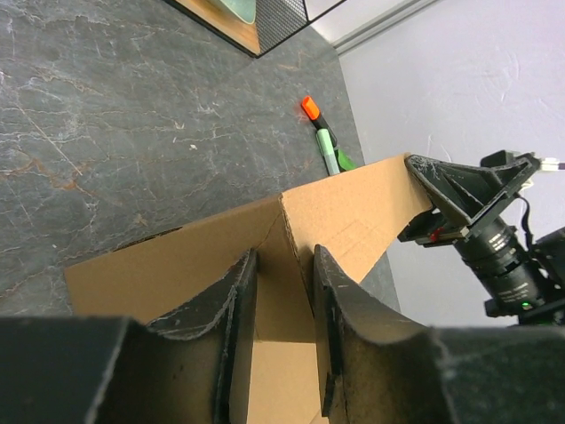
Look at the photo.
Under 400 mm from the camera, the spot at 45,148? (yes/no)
yes
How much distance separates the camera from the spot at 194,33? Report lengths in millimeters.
408 mm
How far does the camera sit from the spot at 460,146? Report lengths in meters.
0.700 m
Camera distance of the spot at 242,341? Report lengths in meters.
0.098 m
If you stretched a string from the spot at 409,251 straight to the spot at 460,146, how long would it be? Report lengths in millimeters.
241 mm
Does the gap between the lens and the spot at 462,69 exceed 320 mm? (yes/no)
yes
